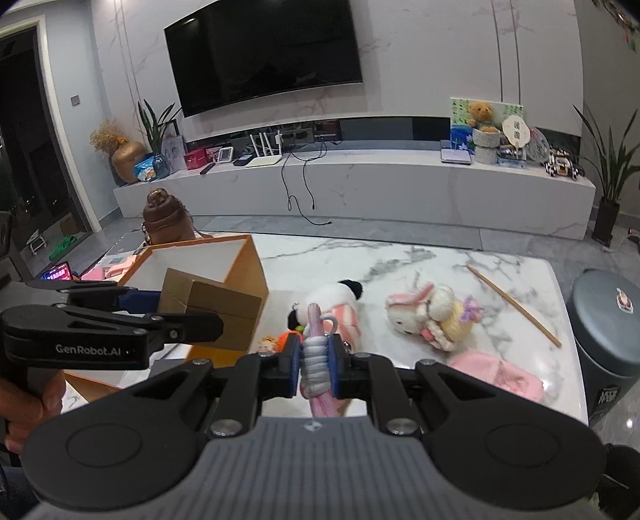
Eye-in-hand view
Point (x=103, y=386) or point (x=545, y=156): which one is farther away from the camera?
point (x=545, y=156)
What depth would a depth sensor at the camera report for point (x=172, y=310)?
193 mm
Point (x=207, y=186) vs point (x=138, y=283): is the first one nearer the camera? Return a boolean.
false
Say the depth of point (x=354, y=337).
350 mm
